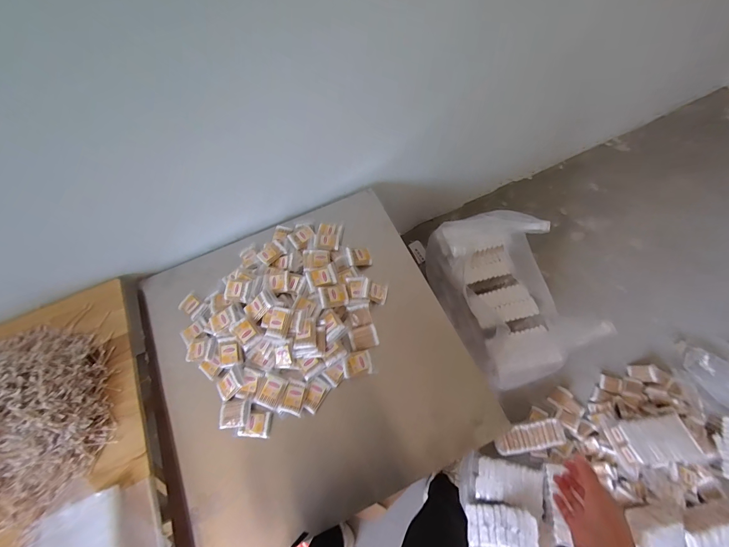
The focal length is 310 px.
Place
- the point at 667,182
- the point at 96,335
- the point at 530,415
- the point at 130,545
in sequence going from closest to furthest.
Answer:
1. the point at 130,545
2. the point at 96,335
3. the point at 530,415
4. the point at 667,182

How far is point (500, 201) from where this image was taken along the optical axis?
1587mm

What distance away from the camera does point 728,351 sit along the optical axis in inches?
47.74

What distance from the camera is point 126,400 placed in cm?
76.8

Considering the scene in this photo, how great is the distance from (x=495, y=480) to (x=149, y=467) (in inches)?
39.55

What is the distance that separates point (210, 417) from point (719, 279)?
191.5 cm

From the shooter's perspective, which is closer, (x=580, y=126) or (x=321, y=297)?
(x=321, y=297)

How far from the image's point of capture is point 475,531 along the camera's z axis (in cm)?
98.4

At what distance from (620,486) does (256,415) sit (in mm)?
1162

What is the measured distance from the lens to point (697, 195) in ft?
4.688

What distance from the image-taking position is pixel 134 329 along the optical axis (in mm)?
863

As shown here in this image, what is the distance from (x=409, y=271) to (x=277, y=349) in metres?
0.417

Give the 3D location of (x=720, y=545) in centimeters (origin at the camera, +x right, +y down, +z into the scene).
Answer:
(104.0, 79.4, 90.2)

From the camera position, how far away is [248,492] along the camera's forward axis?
0.762 metres

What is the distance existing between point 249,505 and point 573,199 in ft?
5.907

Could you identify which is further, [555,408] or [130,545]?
[555,408]

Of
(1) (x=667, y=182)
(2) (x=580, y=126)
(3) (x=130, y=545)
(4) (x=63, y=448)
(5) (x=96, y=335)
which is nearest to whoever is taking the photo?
(3) (x=130, y=545)

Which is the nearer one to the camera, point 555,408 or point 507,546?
point 507,546

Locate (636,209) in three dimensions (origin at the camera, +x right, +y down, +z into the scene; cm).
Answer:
(126.9, -29.6, 144.1)

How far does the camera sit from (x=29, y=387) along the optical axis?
0.696 metres

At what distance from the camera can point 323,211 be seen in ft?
3.298

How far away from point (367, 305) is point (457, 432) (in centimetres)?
37.7

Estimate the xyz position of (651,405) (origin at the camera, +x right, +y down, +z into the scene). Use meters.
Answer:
(1.045, 0.483, 1.127)
